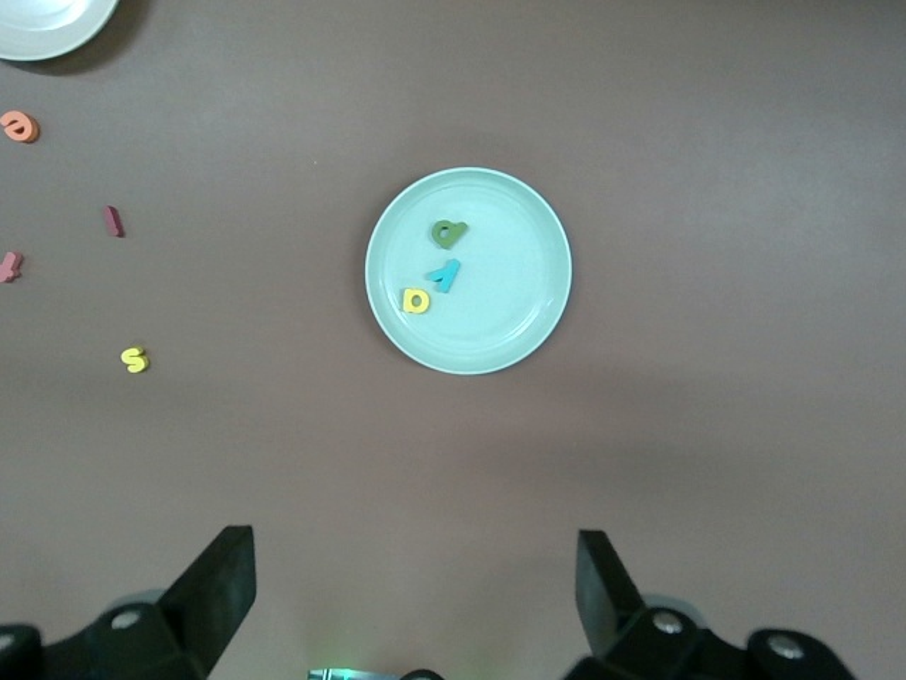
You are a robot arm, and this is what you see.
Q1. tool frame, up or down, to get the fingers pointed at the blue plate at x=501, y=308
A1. Up

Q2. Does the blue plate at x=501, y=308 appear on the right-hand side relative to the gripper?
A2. Yep

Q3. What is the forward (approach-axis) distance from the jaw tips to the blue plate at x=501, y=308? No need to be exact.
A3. About 40 cm

